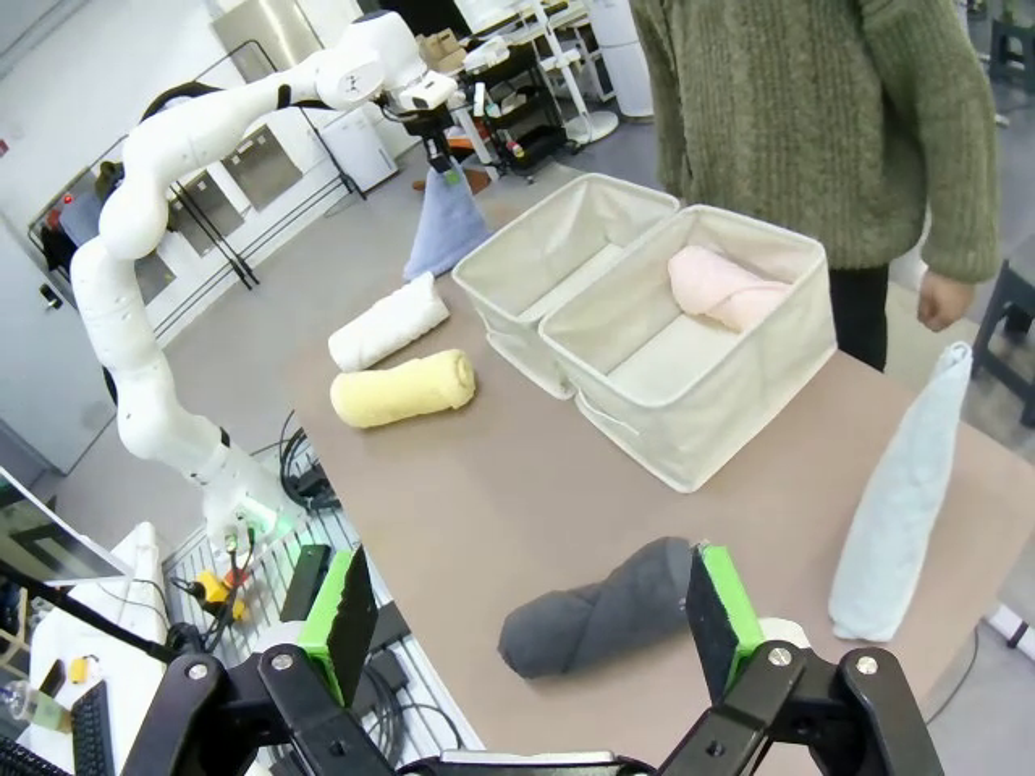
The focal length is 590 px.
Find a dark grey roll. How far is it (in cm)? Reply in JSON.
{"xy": [566, 631], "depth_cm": 49.2}
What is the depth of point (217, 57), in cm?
322.1
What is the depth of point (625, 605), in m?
0.484
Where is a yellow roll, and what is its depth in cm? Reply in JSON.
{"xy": [375, 396], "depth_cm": 83.6}
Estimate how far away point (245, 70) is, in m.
3.372
